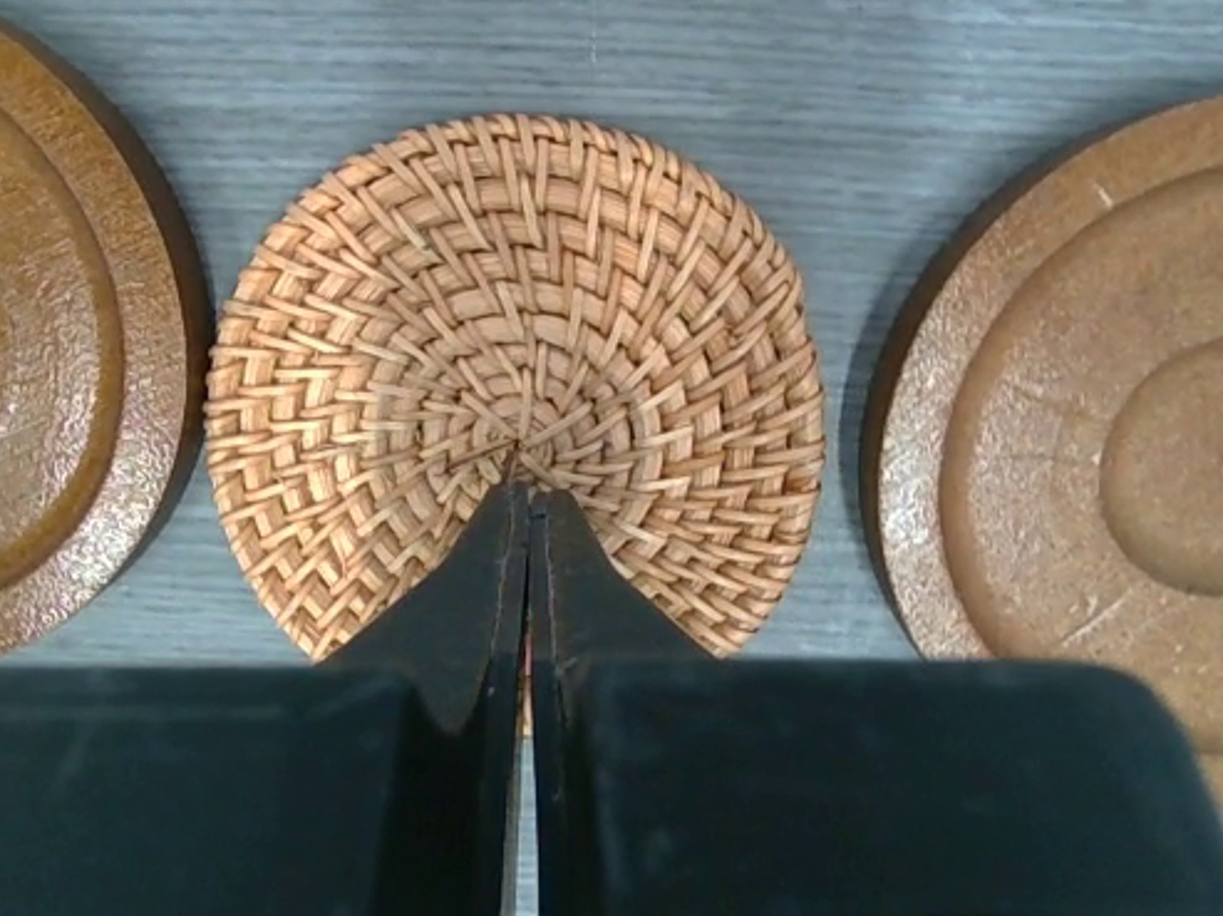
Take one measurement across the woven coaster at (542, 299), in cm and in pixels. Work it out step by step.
Actual span ≈ 9.1 cm
Edge pixels: (208, 388), (818, 381)
Span in the image = √((818 - 208)² + (388 - 381)²) = 610 px
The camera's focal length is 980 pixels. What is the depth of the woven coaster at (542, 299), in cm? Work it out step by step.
Distance = focal length · actual span / span in the image = 980 · 9.1 / 610 = 14.6 cm
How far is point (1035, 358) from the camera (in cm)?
14.1
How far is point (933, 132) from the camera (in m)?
0.14
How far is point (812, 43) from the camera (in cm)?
14.3
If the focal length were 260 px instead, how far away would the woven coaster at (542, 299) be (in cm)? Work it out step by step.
Distance = focal length · actual span / span in the image = 260 · 9.1 / 610 = 3.9 cm
